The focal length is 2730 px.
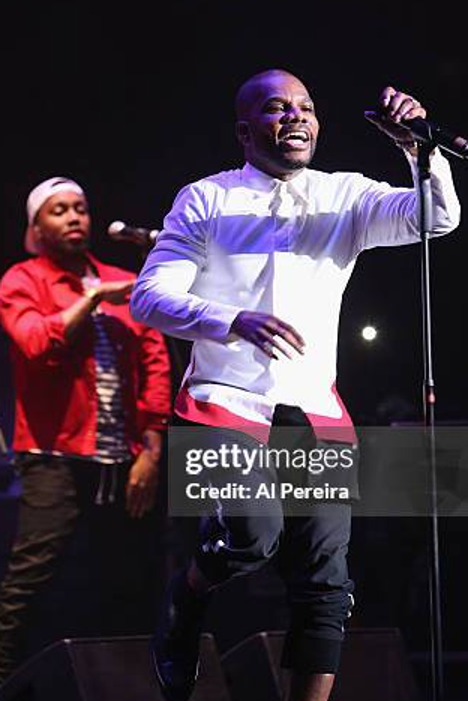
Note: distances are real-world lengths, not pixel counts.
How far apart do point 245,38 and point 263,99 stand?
6.80m

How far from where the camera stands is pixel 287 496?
7.40m

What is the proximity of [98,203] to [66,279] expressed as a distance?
3777 mm

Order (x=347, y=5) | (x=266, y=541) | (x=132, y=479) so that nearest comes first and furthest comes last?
(x=266, y=541)
(x=132, y=479)
(x=347, y=5)

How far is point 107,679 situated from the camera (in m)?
8.64

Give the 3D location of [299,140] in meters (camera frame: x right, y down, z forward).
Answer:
(0.18, -0.59, 7.62)

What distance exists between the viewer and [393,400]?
1225cm

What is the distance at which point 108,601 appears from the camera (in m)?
10.6

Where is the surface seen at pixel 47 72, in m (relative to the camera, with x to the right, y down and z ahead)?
(-1.00, -1.48, 14.53)

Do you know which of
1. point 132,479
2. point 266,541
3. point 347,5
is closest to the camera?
point 266,541

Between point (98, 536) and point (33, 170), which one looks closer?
point (98, 536)

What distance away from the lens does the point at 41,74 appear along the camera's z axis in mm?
14511

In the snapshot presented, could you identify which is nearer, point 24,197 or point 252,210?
point 252,210

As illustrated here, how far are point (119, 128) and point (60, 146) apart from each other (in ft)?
1.09

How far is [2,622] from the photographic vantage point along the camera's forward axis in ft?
32.4

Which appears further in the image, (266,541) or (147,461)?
(147,461)

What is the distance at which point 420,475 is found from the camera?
11.6 meters

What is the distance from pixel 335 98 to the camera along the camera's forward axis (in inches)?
562

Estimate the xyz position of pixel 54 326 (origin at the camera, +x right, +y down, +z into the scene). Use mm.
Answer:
(-670, -90, 10198)

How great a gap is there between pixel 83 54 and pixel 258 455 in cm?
758

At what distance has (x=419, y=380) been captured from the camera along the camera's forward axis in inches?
492

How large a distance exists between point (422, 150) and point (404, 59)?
7.17 meters

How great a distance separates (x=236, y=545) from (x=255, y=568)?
0.15 m
